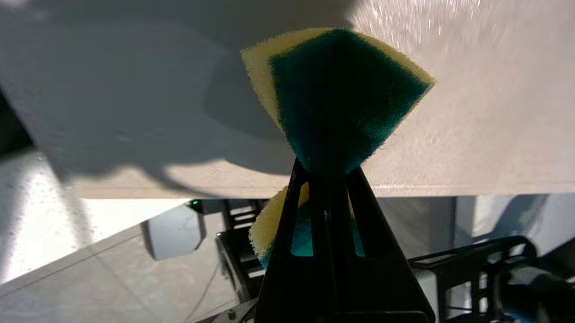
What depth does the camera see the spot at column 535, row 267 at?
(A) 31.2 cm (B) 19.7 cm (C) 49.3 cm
C
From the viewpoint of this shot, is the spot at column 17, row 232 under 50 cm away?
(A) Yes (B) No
A
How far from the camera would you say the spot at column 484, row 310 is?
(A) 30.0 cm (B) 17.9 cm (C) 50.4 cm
C
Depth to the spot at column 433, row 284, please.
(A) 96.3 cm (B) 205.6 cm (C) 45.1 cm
C
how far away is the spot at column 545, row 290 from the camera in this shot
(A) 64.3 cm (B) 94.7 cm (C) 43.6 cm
C
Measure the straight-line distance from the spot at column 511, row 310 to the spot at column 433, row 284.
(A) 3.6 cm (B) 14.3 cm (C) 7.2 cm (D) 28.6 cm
B
